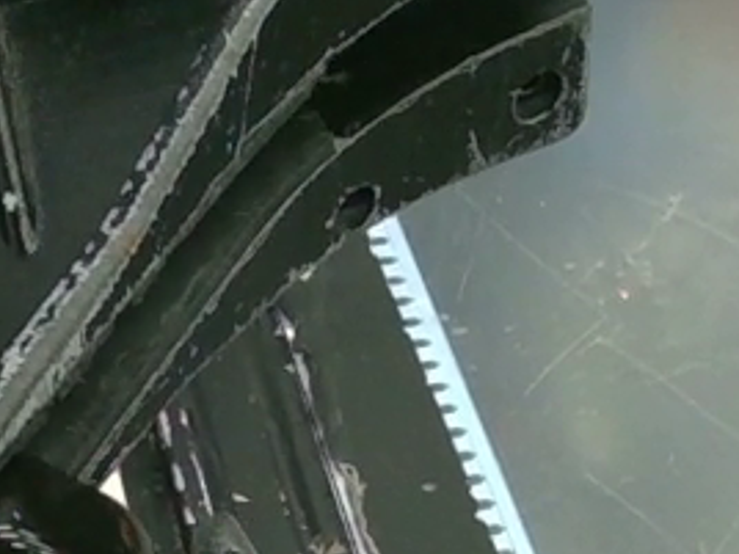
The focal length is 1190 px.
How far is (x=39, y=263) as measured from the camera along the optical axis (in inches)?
4.65

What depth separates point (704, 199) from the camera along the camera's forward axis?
0.595 meters

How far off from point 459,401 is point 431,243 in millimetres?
81

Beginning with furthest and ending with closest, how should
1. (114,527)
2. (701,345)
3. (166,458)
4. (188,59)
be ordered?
(701,345) → (166,458) → (188,59) → (114,527)

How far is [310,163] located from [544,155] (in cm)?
45.4

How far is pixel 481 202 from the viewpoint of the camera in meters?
0.565

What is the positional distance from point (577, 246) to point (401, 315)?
95 mm

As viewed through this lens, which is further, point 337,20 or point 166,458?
point 166,458

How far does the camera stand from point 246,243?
0.454 feet

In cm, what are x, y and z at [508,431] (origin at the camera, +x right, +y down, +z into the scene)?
(5.4, 6.3, 49.4)

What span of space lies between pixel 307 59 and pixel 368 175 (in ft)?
0.075

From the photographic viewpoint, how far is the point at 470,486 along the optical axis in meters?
0.473

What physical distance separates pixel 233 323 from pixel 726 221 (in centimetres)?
48.6

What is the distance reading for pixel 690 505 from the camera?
49.2 cm

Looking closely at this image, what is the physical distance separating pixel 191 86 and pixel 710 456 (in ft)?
1.389

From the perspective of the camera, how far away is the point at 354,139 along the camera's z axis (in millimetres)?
153

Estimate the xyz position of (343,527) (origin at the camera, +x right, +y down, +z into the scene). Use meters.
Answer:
(-0.011, 0.095, 0.451)

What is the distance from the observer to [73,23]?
5.66 inches

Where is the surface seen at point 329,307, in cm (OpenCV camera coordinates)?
(-1.9, 1.3, 51.1)

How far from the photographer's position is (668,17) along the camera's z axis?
672 millimetres

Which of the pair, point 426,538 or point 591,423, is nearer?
point 426,538

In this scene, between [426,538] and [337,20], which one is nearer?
[337,20]

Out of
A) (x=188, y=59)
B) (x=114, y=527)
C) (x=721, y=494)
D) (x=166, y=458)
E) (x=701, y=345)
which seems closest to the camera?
(x=114, y=527)
